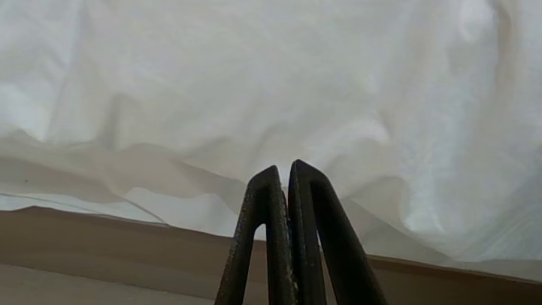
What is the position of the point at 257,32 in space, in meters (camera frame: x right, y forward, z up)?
(-0.009, 0.329, 0.077)

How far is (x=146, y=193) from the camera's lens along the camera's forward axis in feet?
1.585

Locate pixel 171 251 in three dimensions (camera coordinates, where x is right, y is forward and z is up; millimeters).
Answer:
(-143, 684, -141)

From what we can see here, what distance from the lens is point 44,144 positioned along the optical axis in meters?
0.367

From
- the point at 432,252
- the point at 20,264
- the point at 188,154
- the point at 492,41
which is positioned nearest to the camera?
the point at 492,41

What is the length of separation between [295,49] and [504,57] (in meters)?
0.131

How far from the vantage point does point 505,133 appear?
0.320 m

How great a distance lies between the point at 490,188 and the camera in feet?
1.083

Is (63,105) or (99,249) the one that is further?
(99,249)

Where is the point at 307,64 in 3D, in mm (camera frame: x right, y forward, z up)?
(24, 333, 58)

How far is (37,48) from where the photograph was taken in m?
0.346

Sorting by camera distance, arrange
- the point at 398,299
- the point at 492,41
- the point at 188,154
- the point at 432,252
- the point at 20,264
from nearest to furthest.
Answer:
the point at 492,41
the point at 188,154
the point at 432,252
the point at 398,299
the point at 20,264

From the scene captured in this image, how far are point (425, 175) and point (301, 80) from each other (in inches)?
4.20

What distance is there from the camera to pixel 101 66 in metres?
0.343

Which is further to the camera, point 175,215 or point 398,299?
point 398,299

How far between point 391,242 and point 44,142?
1.033 ft

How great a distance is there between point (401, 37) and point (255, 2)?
0.098 metres

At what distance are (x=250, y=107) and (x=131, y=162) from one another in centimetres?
11.7

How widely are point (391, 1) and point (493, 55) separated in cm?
7.4

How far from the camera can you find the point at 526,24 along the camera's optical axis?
323mm

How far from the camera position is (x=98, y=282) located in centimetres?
79.1

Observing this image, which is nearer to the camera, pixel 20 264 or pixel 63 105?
pixel 63 105

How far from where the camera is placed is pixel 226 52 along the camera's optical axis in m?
0.330
